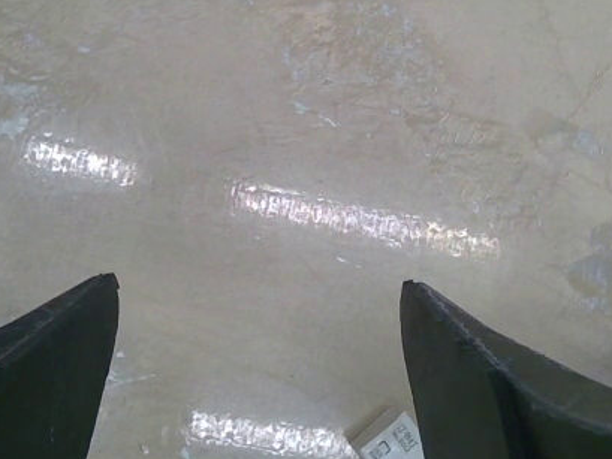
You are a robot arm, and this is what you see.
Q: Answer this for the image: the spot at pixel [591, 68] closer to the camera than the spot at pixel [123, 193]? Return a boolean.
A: False
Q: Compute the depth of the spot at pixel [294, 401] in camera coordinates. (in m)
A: 0.302
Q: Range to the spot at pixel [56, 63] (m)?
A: 0.284
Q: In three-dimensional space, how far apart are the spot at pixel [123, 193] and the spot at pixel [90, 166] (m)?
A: 0.021
